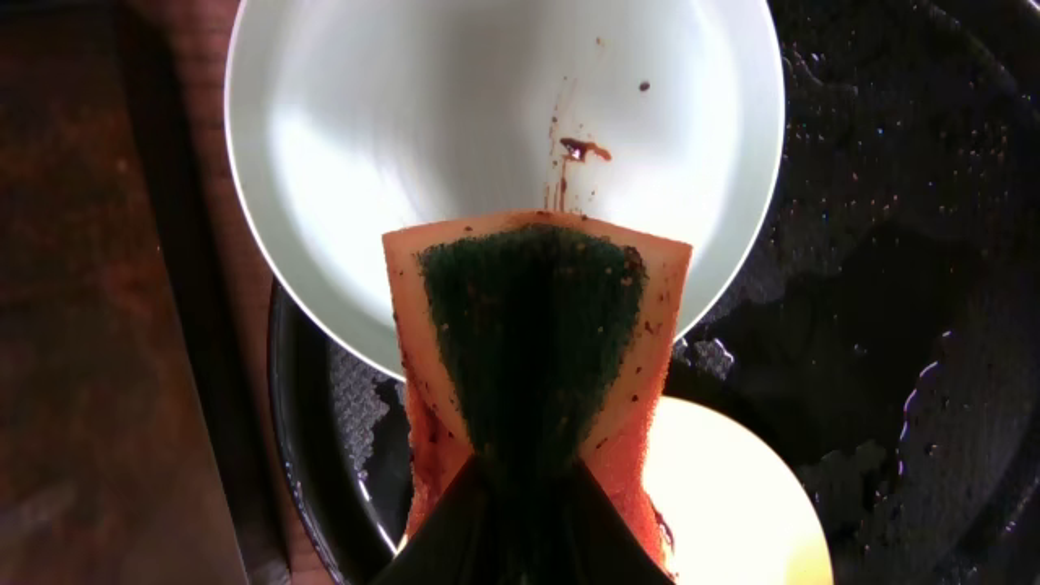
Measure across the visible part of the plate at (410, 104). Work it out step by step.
Actual size ≈ 18.3 cm
Opposite edges: (238, 189), (771, 189)
Size in the image = 771 − 238 = 533 px
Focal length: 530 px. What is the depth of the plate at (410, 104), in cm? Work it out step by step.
Depth = focal length × actual size / size in the image = 530 × 18.3 / 533 = 18.2 cm
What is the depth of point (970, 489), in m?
0.243
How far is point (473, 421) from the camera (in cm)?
7.9
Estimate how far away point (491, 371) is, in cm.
7.9
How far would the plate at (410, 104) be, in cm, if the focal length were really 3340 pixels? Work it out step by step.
Depth = focal length × actual size / size in the image = 3340 × 18.3 / 533 = 114.7 cm
